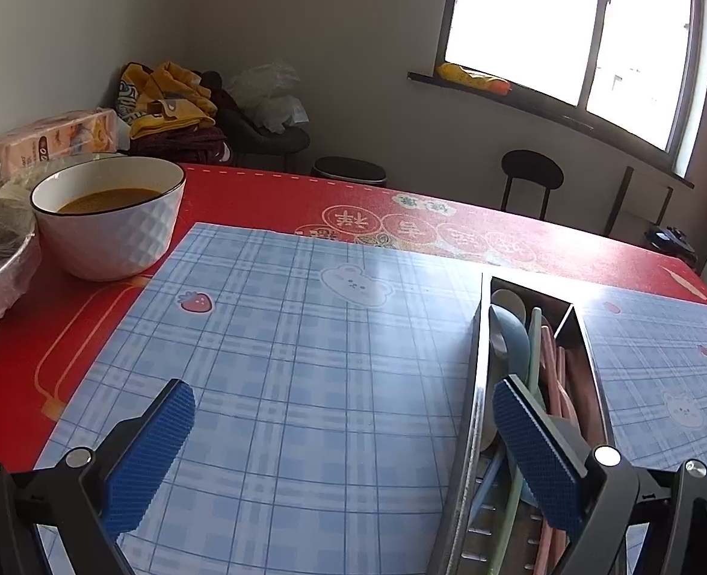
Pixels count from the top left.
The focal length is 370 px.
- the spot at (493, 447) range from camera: 8 inches.
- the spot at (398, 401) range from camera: 9 inches.
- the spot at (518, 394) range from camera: 4 inches.
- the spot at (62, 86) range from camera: 19 inches.
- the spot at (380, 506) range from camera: 6 inches.
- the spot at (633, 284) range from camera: 18 inches.
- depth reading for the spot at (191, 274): 12 inches.
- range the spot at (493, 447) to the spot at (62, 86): 34 inches.
